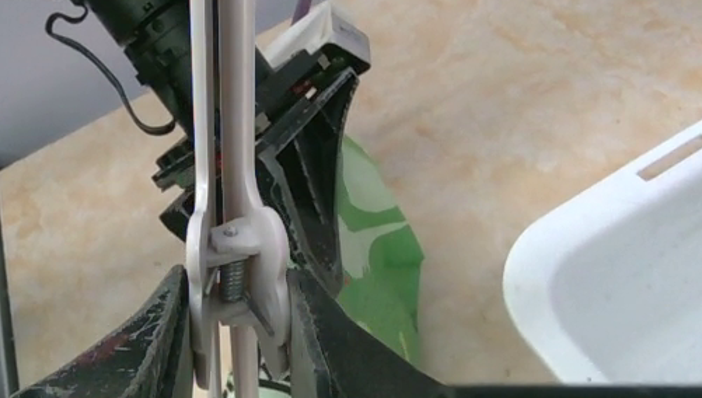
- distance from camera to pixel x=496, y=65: 56.8 centimeters.
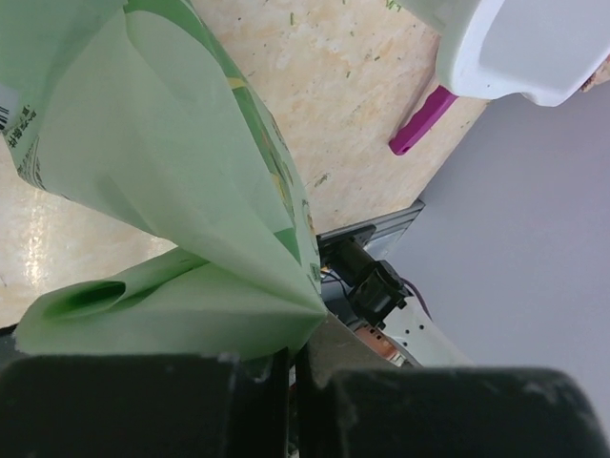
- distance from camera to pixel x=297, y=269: 9.3 centimeters.
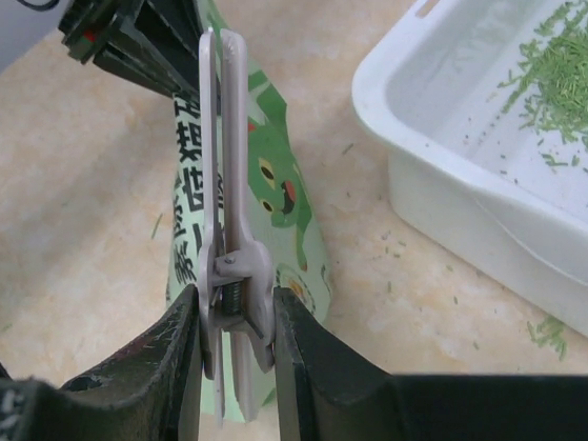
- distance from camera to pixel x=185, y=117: 26.7 centimeters.
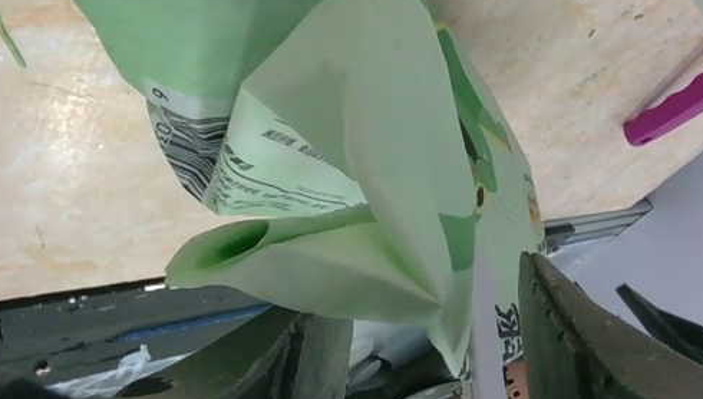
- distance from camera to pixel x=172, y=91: 20.0 centimeters.
